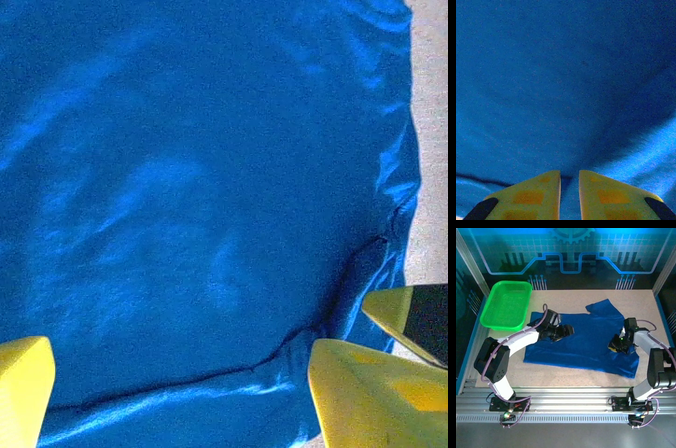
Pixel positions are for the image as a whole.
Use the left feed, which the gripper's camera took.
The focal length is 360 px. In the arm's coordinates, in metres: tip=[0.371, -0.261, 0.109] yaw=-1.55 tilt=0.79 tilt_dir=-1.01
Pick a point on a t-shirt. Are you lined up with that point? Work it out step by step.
T-shirt: at (156, 186)
Going straight down, the gripper lands at: (46, 282)
Gap right in the picture ≈ 0.062 m
Gap up in the picture ≈ 0.044 m
Picture right, in the arm's axes = (cos(yaw), sin(yaw)) = (cos(-1.55), sin(-1.55)) = (0.021, -1.000)
Picture up, in the arm's axes = (-sin(yaw), cos(yaw)) = (1.000, 0.021)
Move = gap right * picture right + gap up * picture up = 0.062 * (0.021, -1.000) + 0.044 * (1.000, 0.021) = (0.045, -0.061) m
New position = tip + move = (0.371, -0.261) + (0.045, -0.061) = (0.416, -0.322) m
Distance to move = sqrt(0.045^2 + (-0.061)^2) = 0.076 m
Lined up (within 0.02 m)? 0.076 >= 0.02, so no
